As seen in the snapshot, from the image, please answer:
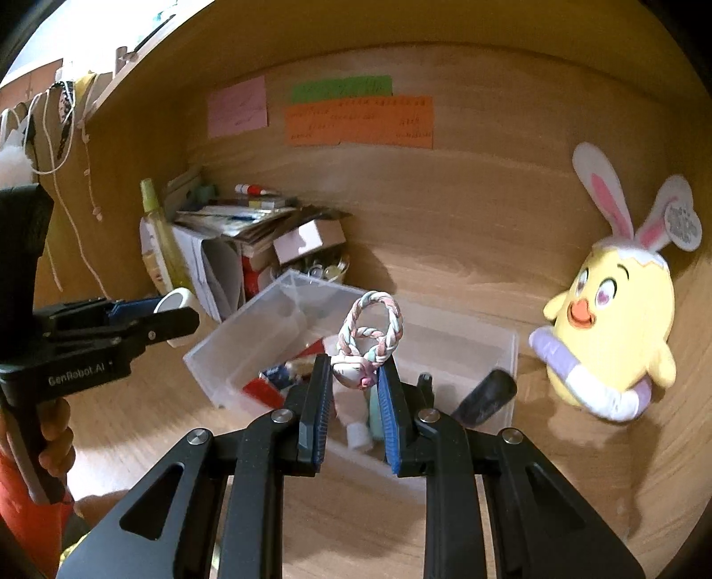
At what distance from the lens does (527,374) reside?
0.265 m

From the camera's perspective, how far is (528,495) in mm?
43

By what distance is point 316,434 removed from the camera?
0.074 m

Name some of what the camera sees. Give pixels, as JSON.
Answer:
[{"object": "pastel braided hair tie", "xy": [371, 332]}]

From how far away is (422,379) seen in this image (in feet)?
0.793

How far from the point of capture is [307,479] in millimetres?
194

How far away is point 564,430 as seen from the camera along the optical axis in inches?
7.69

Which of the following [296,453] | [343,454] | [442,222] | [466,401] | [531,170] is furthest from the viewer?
[442,222]

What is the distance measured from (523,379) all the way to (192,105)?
69.1cm

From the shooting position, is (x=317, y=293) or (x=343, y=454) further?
(x=317, y=293)

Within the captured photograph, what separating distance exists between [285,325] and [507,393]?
0.253 metres

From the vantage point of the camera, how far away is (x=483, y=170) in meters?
0.265

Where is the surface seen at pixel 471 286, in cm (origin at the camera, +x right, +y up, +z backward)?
(16.4, 1.2, -34.8)

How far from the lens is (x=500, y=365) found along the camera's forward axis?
0.765ft

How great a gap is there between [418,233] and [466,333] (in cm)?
15.4

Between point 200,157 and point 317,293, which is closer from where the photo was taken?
point 317,293

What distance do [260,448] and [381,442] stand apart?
0.607 ft

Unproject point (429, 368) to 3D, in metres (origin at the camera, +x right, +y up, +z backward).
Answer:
(0.087, -0.081, -0.289)
